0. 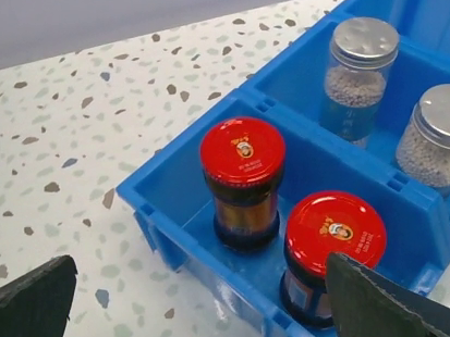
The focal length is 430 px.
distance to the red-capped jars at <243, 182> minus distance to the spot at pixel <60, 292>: 18.4 cm
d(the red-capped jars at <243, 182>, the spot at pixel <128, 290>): 18.2 cm
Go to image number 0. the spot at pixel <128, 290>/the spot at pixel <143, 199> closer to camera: The spot at pixel <143, 199>
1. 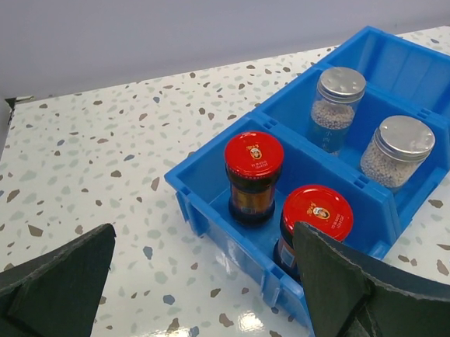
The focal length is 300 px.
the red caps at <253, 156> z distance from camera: 33.6 cm
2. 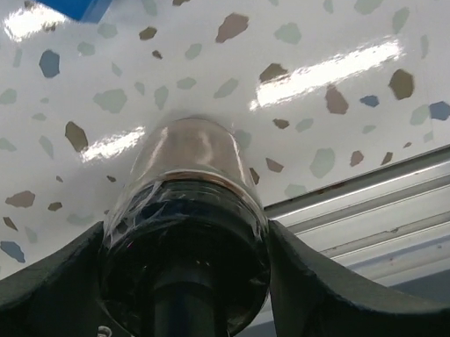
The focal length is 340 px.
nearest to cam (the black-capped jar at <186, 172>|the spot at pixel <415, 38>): The black-capped jar at <186, 172>
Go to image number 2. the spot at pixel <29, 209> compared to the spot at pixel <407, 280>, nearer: The spot at pixel <29, 209>
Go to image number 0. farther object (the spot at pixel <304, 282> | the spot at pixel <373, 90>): The spot at pixel <373, 90>
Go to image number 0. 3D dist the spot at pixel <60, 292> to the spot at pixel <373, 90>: 34.5 cm
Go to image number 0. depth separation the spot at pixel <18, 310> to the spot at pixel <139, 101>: 46.7 cm
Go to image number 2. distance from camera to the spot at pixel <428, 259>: 25.8 cm
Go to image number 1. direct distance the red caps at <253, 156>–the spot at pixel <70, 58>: 50.2 cm
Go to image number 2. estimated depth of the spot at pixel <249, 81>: 20.6 cm
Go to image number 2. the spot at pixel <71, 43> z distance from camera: 19.1 cm
